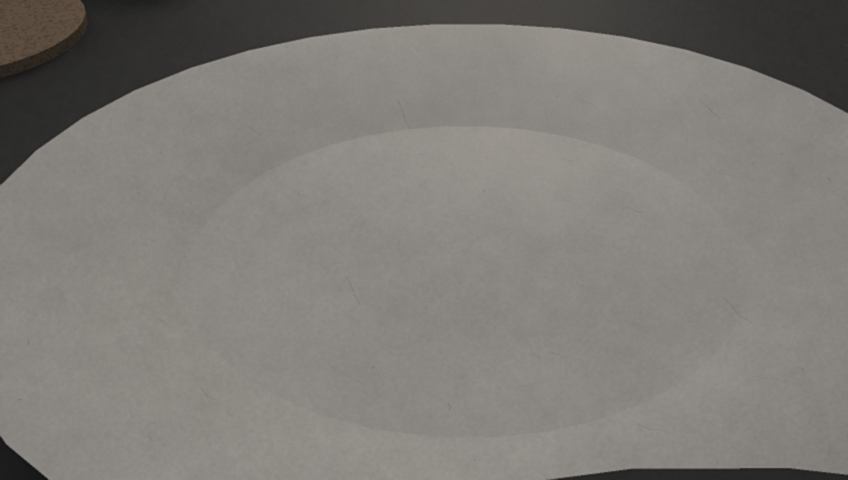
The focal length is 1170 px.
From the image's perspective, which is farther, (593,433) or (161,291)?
(161,291)

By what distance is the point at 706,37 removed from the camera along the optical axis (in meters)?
0.391

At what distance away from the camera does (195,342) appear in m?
0.246

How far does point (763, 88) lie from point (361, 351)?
148mm

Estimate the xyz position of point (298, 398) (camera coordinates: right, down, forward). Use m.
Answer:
(-0.025, 0.031, 0.232)

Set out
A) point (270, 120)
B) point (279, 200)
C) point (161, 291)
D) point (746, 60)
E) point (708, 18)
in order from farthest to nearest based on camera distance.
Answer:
1. point (708, 18)
2. point (746, 60)
3. point (270, 120)
4. point (279, 200)
5. point (161, 291)

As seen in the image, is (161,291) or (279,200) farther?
(279,200)

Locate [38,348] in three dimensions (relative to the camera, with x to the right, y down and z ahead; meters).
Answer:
(-0.076, 0.021, 0.233)

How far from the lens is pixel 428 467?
208 millimetres

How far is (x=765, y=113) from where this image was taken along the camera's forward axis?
0.315m

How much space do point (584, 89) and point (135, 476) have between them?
18.5 centimetres

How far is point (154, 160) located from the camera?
30.2 centimetres

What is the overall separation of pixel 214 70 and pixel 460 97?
0.072m

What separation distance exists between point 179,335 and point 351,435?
0.049 metres

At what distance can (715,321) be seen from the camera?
0.824ft

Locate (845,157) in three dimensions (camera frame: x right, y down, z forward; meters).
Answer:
(0.105, -0.021, 0.292)

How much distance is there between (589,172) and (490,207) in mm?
32

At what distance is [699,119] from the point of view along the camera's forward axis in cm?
31.7

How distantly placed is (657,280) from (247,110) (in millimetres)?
127

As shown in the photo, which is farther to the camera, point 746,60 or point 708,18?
point 708,18

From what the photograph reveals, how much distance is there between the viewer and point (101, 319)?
24.5cm

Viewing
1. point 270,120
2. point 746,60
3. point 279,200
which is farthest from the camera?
point 746,60

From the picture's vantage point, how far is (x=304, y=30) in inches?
15.83
